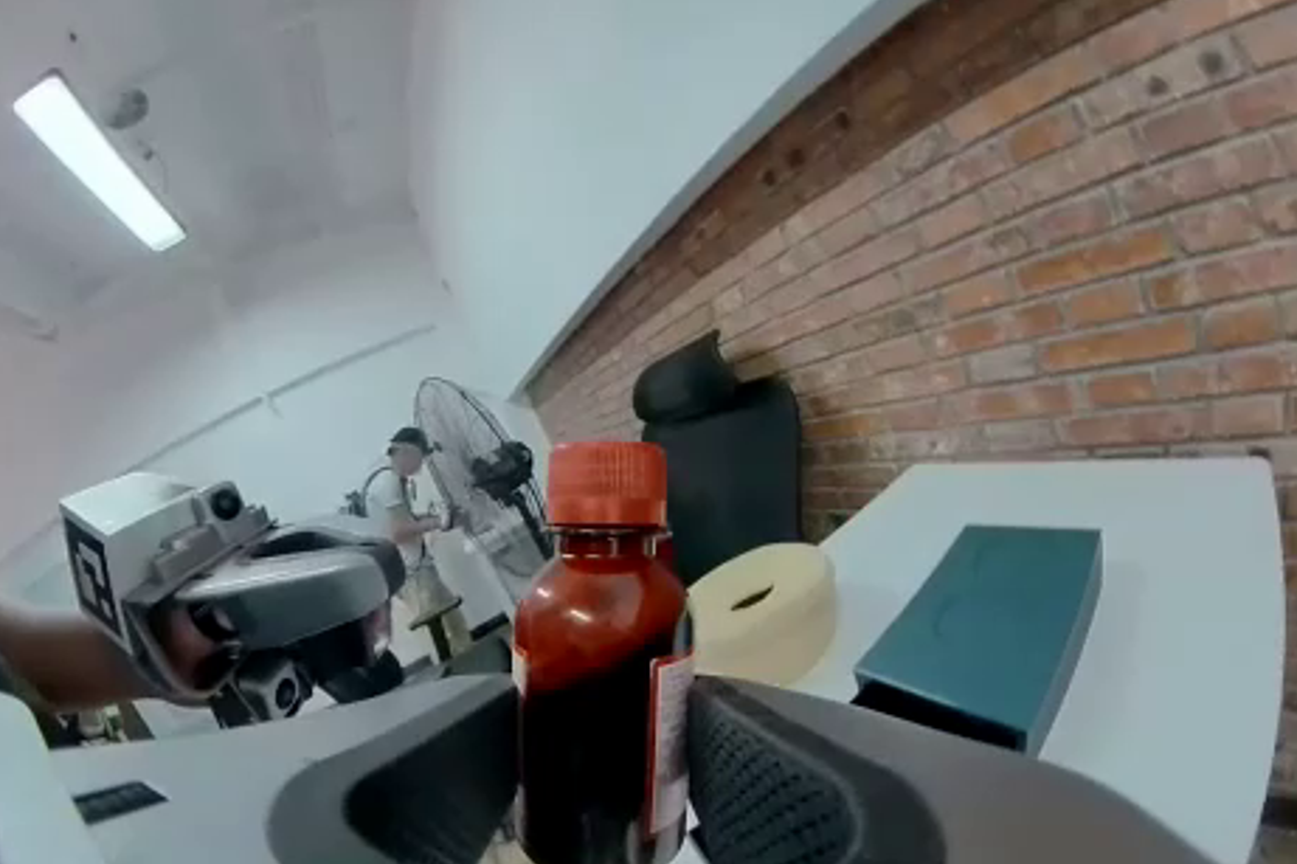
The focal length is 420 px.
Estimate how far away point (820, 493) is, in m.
1.033
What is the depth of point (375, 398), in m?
2.771
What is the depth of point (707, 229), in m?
0.954
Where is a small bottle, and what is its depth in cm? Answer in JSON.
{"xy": [600, 671], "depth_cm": 8.6}
